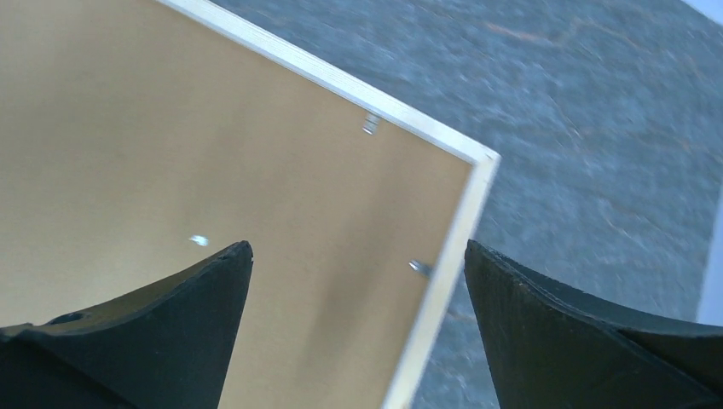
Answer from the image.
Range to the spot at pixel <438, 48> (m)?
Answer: approx. 0.330 metres
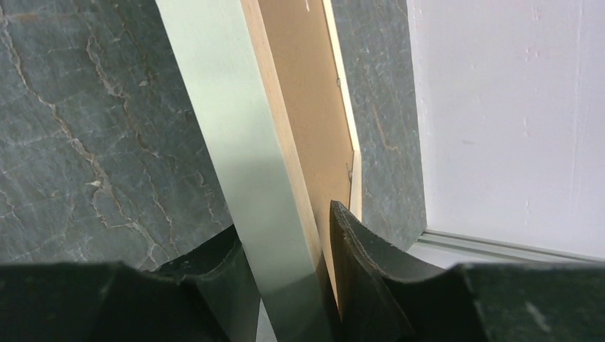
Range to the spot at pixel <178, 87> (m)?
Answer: approx. 0.247 metres
